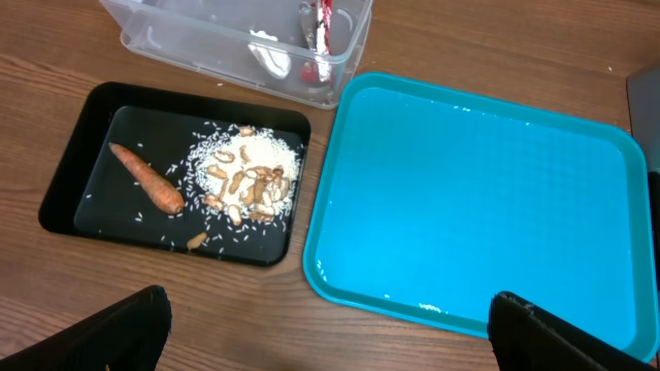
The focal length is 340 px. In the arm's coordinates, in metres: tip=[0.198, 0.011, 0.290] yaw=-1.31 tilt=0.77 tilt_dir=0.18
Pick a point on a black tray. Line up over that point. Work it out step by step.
Black tray: pixel (131, 114)
Where the gripper would land: (309, 297)
Offset right in the image ≈ -0.236 m
Offset up in the image ≈ 0.220 m
Image right, in the arm's axes = (cos(yaw), sin(yaw)) = (cos(-1.31), sin(-1.31)) = (0.258, -0.966)
Image up, in the arm's axes = (-sin(yaw), cos(yaw)) = (0.966, 0.258)
Move = offset right · image right + offset up · image up = -0.236 · (0.258, -0.966) + 0.220 · (0.966, 0.258) = (0.152, 0.285) m
Goal = tip + move = (0.198, 0.011) + (0.152, 0.285) = (0.350, 0.296) m
Length of the move = √(0.152² + 0.285²) = 0.323 m
Lined up before moving (within 0.02 m)? 0.323 ≥ 0.02, so no
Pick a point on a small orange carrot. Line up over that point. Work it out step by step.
Small orange carrot: pixel (166, 197)
Where the gripper would land: (309, 297)
Offset right in the image ≈ -0.165 m
Offset up in the image ≈ 0.106 m
Image right, in the arm's axes = (cos(yaw), sin(yaw)) = (cos(-1.31), sin(-1.31)) = (0.258, -0.966)
Image up, in the arm's axes = (-sin(yaw), cos(yaw)) = (0.966, 0.258)
Move = offset right · image right + offset up · image up = -0.165 · (0.258, -0.966) + 0.106 · (0.966, 0.258) = (0.060, 0.187) m
Goal = tip + move = (0.198, 0.011) + (0.060, 0.187) = (0.258, 0.198) m
Length of the move = √(0.060² + 0.187²) = 0.196 m
Lined up before moving (within 0.02 m)? 0.196 ≥ 0.02, so no
